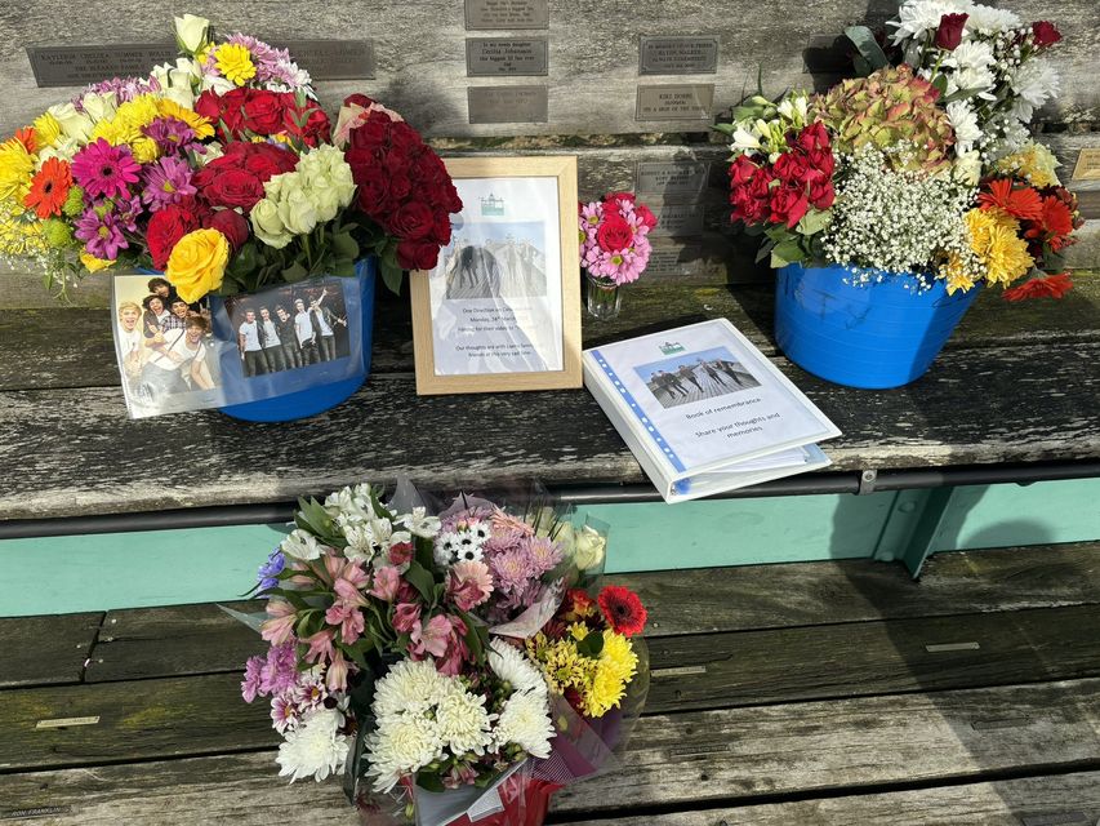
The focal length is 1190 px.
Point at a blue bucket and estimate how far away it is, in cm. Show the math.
Position in the image: (863, 324)
Edges: (775, 319), (953, 329)
Size in the image = sqrt((953 - 775)^2 + (329 - 319)^2) = 178 px
Physical size ≈ 25.2 cm
Distance = focal length * physical size / size in the image = 1190 * 25.2 / 178 = 168.5 cm
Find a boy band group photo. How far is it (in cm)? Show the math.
Position in the image: (290, 328)
Edges: (237, 338), (346, 318)
Size in the image = sqrt((346 - 237)^2 + (338 - 318)^2) = 111 px
Physical size ≈ 14.0 cm
Distance = focal length * physical size / size in the image = 1190 * 14.0 / 111 = 150.1 cm
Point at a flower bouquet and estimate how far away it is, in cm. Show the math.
Position in the image: (613, 249)
Edges: (601, 319), (622, 192)
Size in the image = sqrt((622 - 601)^2 + (319 - 192)^2) = 129 px
Physical size ≈ 19.0 cm
Distance = focal length * physical size / size in the image = 1190 * 19.0 / 129 = 175.3 cm
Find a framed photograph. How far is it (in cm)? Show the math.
Position in the image: (504, 283)
Edges: (481, 391), (528, 159)
Size in the image = sqrt((528 - 481)^2 + (391 - 159)^2) = 237 px
Physical size ≈ 34.1 cm
Distance = focal length * physical size / size in the image = 1190 * 34.1 / 237 = 171.2 cm
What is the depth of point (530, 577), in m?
1.436
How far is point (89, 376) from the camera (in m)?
1.769
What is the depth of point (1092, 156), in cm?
191.5
